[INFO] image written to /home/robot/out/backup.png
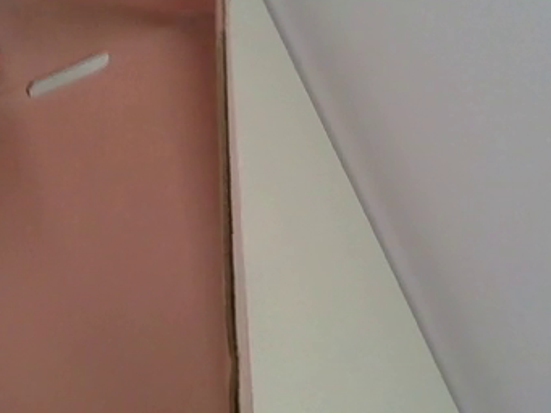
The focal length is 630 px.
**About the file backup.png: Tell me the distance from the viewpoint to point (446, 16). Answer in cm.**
approx. 52.2cm

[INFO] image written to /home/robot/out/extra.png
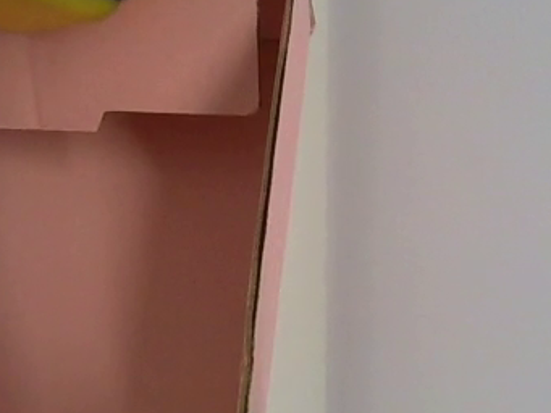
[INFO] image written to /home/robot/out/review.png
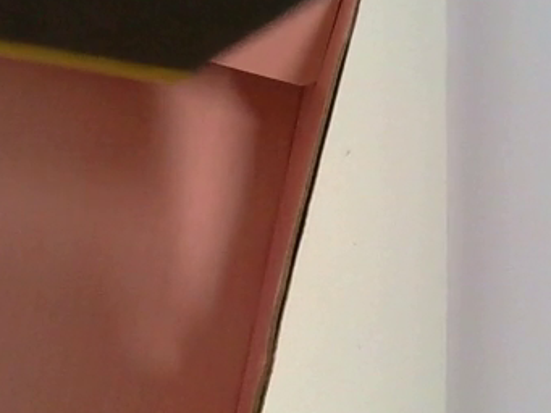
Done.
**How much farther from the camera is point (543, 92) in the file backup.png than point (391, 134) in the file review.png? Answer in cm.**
11.8cm

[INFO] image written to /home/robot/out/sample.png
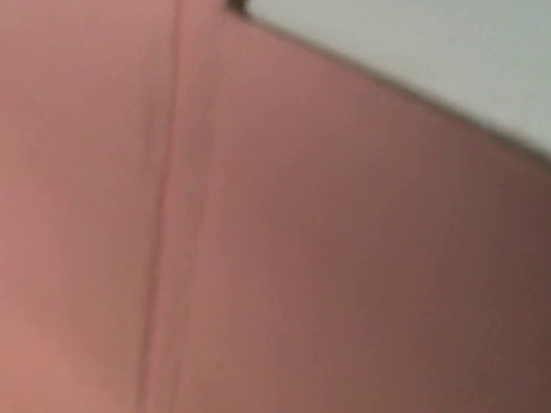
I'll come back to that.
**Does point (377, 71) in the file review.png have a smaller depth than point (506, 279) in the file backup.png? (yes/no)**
yes

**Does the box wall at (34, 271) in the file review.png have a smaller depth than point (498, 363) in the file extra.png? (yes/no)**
yes

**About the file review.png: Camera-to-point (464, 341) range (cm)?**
approx. 55.2cm

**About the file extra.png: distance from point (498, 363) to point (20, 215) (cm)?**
approx. 47.8cm

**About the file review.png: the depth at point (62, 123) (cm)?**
approx. 13.2cm

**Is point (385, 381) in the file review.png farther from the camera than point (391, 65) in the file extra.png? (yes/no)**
no

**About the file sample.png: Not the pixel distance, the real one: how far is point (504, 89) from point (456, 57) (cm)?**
approx. 3.7cm

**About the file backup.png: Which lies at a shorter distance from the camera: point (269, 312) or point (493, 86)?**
point (269, 312)

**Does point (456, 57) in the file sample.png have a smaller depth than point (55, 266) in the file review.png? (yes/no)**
no

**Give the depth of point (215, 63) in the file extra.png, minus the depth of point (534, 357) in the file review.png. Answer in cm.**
-41.0cm

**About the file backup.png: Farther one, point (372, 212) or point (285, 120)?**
point (372, 212)

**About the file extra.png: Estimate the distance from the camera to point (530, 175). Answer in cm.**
approx. 50.6cm

